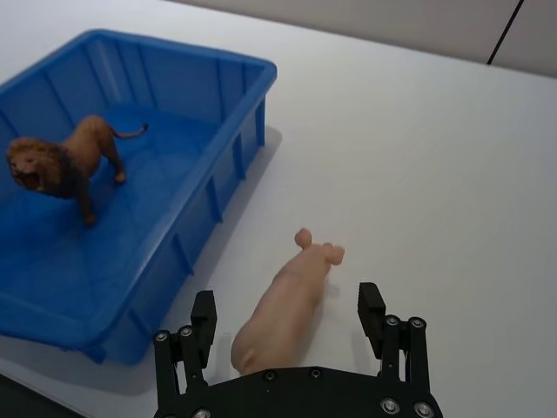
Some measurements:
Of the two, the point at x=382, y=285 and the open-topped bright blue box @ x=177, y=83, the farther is the open-topped bright blue box @ x=177, y=83.
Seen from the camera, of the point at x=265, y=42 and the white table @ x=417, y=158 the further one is the point at x=265, y=42.
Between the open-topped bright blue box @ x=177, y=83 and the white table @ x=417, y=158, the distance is 23 cm.
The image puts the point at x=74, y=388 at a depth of 19 cm.
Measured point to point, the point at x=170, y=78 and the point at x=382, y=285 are 25 cm apart.
